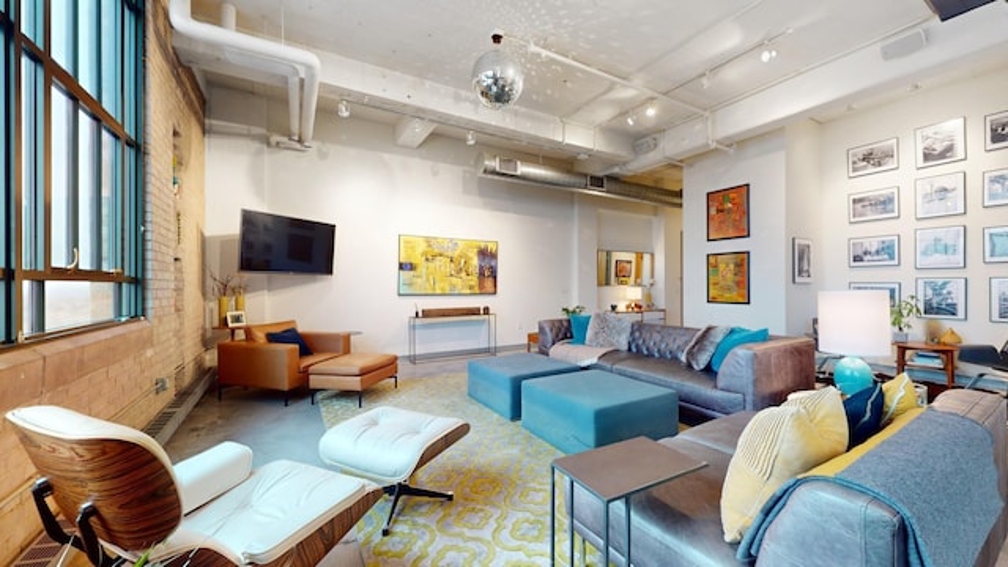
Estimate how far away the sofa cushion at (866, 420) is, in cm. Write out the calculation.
Endpoints: (879, 383), (848, 449)
Actual size ≈ 26.1 cm
Size in pixels = sqrt((879 - 848)^2 + (449 - 383)^2) = 73 px
Focal length ≈ 380 px
Depth = focal length * actual size / size in pixels = 380 * 26.1 / 73 = 135.9 cm
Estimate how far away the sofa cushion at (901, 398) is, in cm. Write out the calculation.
Endpoints: (882, 420), (919, 399)
Actual size ≈ 16.5 cm
Size in pixels = sqrt((919 - 882)^2 + (420 - 399)^2) = 43 px
Depth = focal length * actual size / size in pixels = 380 * 16.5 / 43 = 145.8 cm
